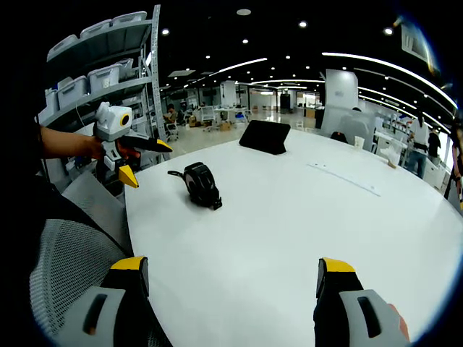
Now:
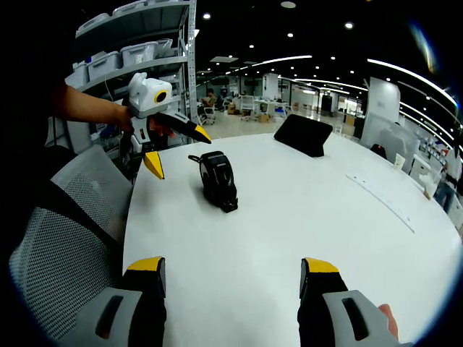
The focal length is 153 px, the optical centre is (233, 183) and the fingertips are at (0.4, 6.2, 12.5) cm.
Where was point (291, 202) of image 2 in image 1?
[265, 193]
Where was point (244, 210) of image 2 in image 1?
[227, 206]
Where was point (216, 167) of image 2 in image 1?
[200, 175]
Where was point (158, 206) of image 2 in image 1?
[154, 215]
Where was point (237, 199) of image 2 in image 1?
[221, 197]
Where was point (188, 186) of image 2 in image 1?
[176, 195]
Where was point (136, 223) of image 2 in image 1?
[139, 232]
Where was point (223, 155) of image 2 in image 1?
[203, 164]
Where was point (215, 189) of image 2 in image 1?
[201, 193]
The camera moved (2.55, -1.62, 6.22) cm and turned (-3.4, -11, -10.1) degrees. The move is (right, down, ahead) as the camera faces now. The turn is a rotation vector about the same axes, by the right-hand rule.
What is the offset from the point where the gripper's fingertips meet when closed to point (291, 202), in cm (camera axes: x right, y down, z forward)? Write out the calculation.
Same point in image 1: (265, 193)
Lens distortion: small
Corrected for the turn = (265, 193) rotated by (3.4, 11, 10.1) degrees = (295, 193)
Disparity in y = 193 - 202 = -9 px, too small to triangulate
Depth by eye ≈ 28.4 cm
Right of the camera ≈ 11.4 cm
Down from the camera ≈ 3.7 cm
From the fingertips = (right, down, depth) - fingertips = (11.4, 3.7, 28.4) - (0.4, 6.2, 12.5) = (11.0, -2.5, 15.9) cm
Between the fingers? no
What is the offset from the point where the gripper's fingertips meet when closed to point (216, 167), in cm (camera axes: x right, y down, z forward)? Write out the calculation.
Same point in image 1: (200, 175)
Lens distortion: small
Corrected for the turn = (200, 175) rotated by (3.4, 11, 10.1) degrees = (232, 163)
Disparity in x = 232 - 216 = 16 px
Pixels from centre = 232 - 233 = -1 px
Depth = (focal length × move right - pixels from centre × move ahead) / disparity = (153 × 2.55 - (-1) × 6.22) / 16 = (390.15 - (-6.22)) / 16 = 396.37 / 16 = 24.8 cm
Right of the camera = (x - centre x) × depth / focal length = (216 - 233) × 24.8 / 153 = -2.8 cm
Down from the camera = (y - centre y) × depth / focal length = (167 - 183) × 24.8 / 153 = -2.6 cm
From the fingertips = (right, down, depth) - fingertips = (-2.8, -2.6, 24.8) - (0.4, 6.2, 12.5) = (-3.2, -8.8, 12.3) cm
Between the fingers? no
